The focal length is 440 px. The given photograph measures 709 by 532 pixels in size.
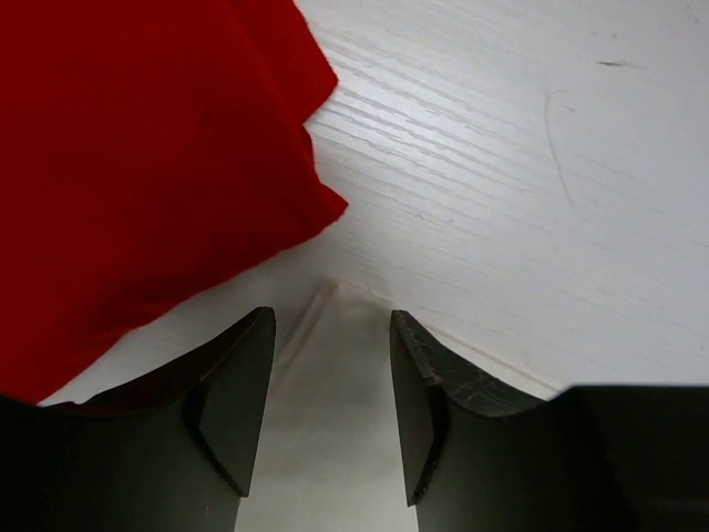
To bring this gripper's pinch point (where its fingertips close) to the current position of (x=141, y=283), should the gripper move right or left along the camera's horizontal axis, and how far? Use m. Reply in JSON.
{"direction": "left", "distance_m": 0.054}

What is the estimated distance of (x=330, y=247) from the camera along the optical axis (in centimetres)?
15.1

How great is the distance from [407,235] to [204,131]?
74 mm

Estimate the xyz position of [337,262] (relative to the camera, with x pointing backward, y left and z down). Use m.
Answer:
(-0.152, 0.003, -0.003)

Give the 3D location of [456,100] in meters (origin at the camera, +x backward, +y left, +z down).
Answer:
(-0.142, -0.036, -0.056)

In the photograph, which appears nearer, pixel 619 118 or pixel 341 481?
pixel 619 118

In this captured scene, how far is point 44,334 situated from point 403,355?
10.3 centimetres

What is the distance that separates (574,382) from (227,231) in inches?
5.73

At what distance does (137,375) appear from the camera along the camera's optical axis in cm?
15.6

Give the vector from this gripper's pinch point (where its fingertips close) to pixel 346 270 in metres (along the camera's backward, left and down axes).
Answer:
(-0.004, -0.005, -0.016)

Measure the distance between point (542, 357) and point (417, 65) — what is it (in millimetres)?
117

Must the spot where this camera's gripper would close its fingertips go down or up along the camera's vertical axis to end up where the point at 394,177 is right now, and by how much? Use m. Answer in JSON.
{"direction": "up", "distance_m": 0.048}

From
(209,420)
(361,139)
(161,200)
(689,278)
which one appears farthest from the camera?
(689,278)

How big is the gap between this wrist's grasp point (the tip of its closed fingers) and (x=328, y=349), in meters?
0.016

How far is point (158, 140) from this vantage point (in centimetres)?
11.4

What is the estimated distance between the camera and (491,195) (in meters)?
0.151

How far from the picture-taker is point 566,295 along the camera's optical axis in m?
0.163

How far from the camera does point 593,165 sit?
0.152m

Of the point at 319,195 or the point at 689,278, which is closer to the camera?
the point at 319,195

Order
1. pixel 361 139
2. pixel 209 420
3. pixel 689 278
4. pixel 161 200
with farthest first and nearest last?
pixel 689 278 → pixel 361 139 → pixel 161 200 → pixel 209 420

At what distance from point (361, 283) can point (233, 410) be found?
69 millimetres

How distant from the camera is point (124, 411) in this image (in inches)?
2.47

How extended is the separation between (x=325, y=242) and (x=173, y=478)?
3.73 inches

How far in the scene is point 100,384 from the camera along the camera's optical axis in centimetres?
15.6

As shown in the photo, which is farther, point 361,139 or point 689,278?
point 689,278

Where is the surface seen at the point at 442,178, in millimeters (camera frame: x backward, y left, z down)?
(-148, -33, -31)

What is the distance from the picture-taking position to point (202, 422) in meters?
0.079
